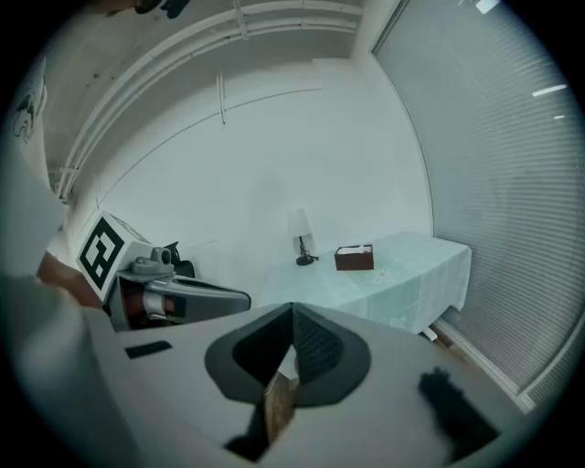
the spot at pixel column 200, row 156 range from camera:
36.5in
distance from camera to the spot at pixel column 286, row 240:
41.0in
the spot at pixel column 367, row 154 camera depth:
37.7in
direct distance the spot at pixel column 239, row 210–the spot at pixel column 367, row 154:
44.1in
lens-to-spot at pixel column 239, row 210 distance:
39.4in
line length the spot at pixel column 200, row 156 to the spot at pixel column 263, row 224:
31.0in
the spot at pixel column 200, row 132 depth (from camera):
35.2in
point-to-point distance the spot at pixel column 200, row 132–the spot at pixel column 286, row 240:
47.0in
